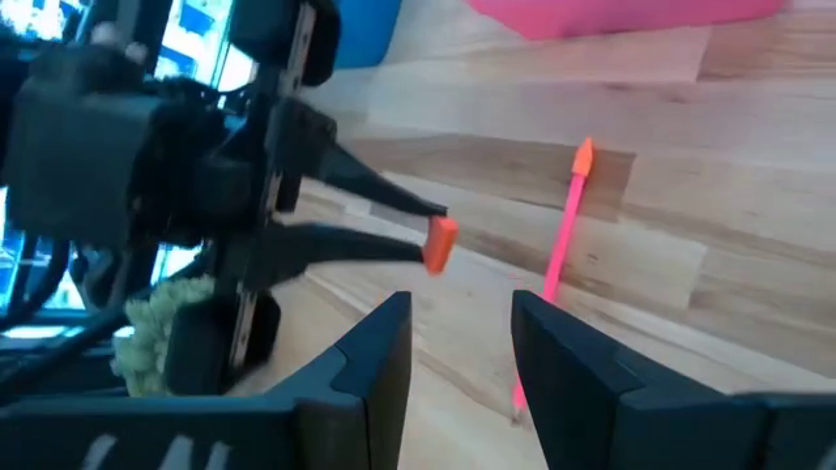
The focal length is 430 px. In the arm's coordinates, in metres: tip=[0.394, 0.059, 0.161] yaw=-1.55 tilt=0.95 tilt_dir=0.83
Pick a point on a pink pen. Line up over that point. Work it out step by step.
Pink pen: pixel (584, 156)
Spot straight below the gripper: (674, 325)
Error right in the image: about -0.037 m
Error up in the image: about 0.106 m
Image right, in the arm's axes = (cos(yaw), sin(yaw)) = (cos(-1.55), sin(-1.55)) = (0.021, -1.000)
Image up, in the arm's axes = (-sin(yaw), cos(yaw)) = (1.000, 0.021)
Move = error right * image right + error up * image up = -0.037 * (0.021, -1.000) + 0.106 * (1.000, 0.021) = (0.105, 0.039) m
Target = tip + move = (0.394, 0.059) + (0.105, 0.039) = (0.499, 0.098) m
Distance to move = sqrt(0.105^2 + 0.039^2) = 0.112 m
Already lined up (within 0.02 m)? 0.112 >= 0.02, so no
